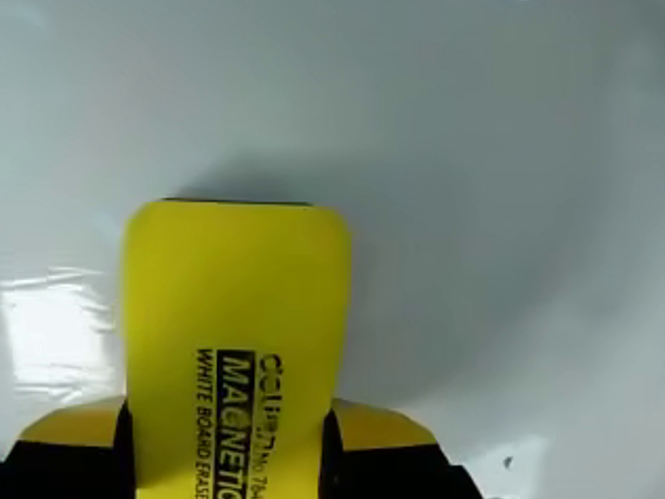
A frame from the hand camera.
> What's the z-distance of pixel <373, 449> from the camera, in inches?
3 in.
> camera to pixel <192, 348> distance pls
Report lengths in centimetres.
About 8 cm from the camera.
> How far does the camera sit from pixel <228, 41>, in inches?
4 in.
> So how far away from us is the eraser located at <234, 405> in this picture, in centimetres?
Maybe 9 cm.
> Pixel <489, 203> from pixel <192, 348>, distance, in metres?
approx 0.09 m
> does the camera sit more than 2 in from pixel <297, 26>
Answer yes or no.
Yes.
